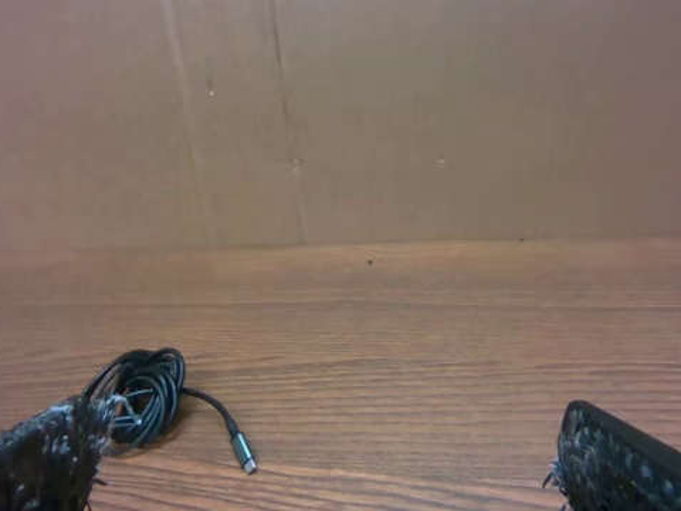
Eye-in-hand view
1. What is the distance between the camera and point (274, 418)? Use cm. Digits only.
35.7
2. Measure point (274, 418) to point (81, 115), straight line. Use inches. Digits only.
20.9
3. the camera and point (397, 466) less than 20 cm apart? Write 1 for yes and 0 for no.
0
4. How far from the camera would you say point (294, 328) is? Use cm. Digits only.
47.0
